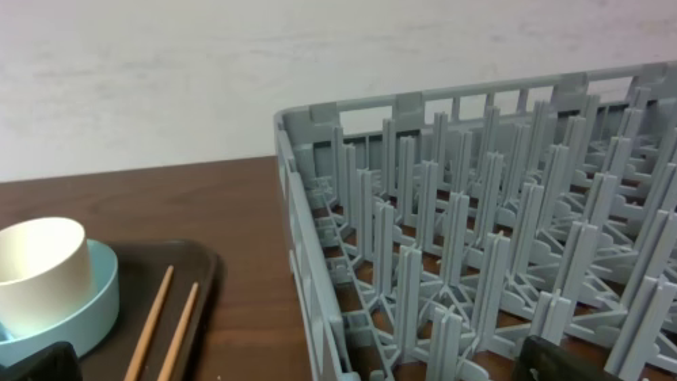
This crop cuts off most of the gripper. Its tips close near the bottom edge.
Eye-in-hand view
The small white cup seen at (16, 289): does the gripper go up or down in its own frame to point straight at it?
down
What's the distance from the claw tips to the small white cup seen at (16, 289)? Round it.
10in
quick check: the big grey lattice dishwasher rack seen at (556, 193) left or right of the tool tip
right
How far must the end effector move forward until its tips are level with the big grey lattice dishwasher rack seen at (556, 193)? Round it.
11in
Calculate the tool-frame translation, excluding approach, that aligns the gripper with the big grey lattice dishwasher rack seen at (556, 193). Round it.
right by 9in, then down by 3in
